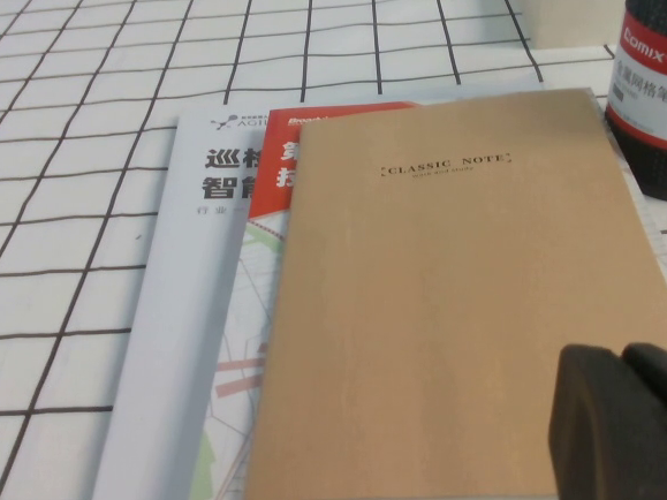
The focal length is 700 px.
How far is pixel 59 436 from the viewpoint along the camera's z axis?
0.27 metres

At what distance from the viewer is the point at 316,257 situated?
0.29m

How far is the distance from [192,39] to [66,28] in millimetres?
119

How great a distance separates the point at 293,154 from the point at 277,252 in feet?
0.24

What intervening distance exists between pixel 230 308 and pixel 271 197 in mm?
70

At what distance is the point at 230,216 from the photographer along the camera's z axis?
13.67 inches

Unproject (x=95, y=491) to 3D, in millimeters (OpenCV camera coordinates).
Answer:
(-82, 83, 246)

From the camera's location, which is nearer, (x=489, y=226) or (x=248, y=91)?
(x=489, y=226)

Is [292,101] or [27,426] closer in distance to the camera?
[27,426]

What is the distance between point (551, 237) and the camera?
0.27m

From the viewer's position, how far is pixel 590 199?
287 mm

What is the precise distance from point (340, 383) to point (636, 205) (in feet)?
0.47

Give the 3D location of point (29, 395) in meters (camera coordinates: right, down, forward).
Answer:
(-0.122, 0.059, 0.288)

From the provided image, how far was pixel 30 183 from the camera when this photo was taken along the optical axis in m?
0.40

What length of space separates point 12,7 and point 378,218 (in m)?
0.47

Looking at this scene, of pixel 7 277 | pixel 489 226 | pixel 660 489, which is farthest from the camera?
pixel 7 277

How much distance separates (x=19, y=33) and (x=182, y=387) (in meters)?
0.41

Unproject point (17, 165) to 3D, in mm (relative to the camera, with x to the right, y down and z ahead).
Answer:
(-184, -50, 417)

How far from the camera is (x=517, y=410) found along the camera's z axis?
0.726ft

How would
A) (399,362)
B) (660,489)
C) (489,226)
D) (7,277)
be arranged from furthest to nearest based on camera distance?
(7,277), (489,226), (399,362), (660,489)

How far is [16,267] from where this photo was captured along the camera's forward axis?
13.71 inches

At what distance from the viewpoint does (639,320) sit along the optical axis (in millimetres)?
238

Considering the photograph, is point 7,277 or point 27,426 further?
point 7,277
